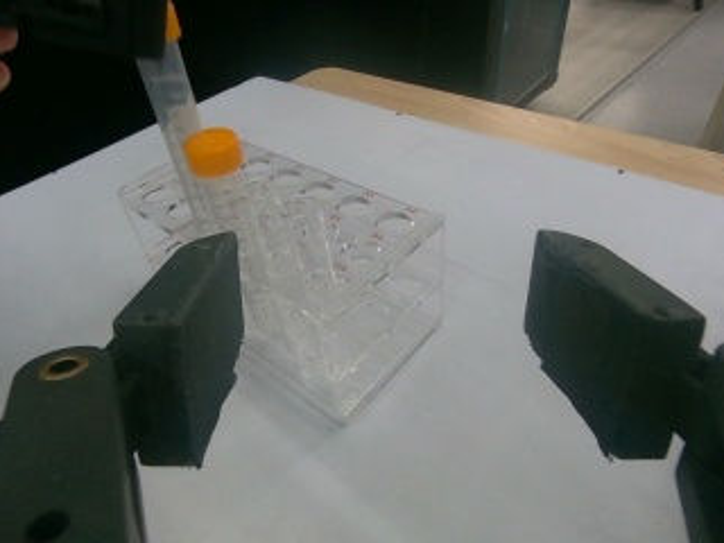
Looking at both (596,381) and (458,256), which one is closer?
(596,381)

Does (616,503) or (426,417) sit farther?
(426,417)

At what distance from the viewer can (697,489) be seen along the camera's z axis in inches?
2.57

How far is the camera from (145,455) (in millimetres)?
73

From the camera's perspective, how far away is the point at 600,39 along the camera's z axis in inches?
98.04

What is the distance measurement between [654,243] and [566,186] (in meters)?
0.075

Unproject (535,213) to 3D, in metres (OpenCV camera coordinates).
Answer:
(0.116, -0.039, 0.334)

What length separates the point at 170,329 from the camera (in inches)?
2.69

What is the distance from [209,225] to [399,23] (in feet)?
4.207

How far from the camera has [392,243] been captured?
0.692ft

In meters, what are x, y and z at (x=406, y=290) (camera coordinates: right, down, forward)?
(0.022, 0.009, 0.244)

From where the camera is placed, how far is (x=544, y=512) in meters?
0.193

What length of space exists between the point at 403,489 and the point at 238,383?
0.098 m

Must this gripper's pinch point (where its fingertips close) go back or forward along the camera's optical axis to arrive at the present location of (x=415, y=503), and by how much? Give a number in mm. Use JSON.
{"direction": "forward", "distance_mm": 86}

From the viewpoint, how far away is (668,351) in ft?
0.230

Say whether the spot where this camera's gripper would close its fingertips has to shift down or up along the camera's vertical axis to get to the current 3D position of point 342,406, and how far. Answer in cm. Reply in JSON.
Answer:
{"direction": "down", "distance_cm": 5.5}

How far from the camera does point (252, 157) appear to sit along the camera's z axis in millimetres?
279

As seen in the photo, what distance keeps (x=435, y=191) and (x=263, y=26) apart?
3.198ft

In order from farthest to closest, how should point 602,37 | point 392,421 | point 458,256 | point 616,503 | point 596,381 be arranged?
point 602,37
point 458,256
point 392,421
point 616,503
point 596,381

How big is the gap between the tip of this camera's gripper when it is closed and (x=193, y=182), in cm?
12.4

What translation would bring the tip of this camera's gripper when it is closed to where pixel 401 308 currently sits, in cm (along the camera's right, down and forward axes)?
(1.3, 1.2, 12.7)

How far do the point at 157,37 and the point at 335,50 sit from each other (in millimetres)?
1291

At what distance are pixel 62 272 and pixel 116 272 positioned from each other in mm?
40

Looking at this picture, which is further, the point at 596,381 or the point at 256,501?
the point at 256,501

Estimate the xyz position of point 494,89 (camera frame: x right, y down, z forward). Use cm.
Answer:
(40.8, -56.3, 152.6)

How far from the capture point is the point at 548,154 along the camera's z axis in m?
0.387

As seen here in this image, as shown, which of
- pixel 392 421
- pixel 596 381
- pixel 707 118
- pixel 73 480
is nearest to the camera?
pixel 73 480
